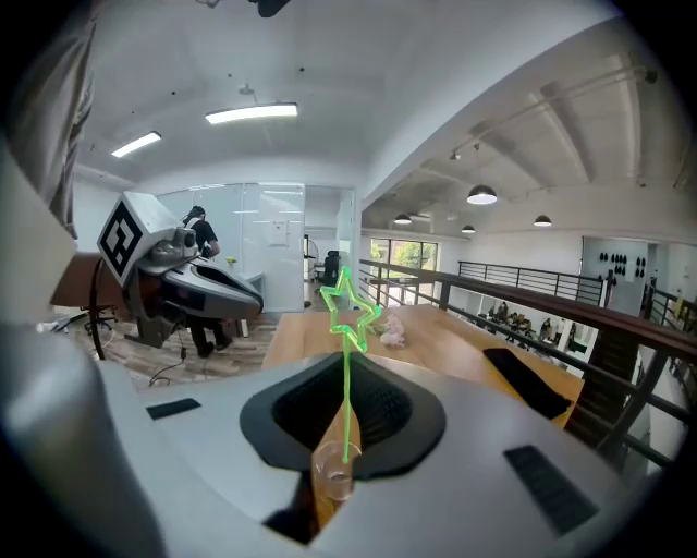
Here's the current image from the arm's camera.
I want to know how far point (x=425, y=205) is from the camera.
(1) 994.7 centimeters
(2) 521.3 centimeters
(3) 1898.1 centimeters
(2)
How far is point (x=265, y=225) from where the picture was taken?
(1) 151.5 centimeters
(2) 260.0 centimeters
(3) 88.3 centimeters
(2)
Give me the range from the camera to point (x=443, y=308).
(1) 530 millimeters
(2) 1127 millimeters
(2)
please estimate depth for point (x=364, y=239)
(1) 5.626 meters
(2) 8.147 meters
(1)
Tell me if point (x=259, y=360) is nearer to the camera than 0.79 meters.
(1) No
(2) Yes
(1)
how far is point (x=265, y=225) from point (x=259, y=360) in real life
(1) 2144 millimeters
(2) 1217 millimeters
(1)
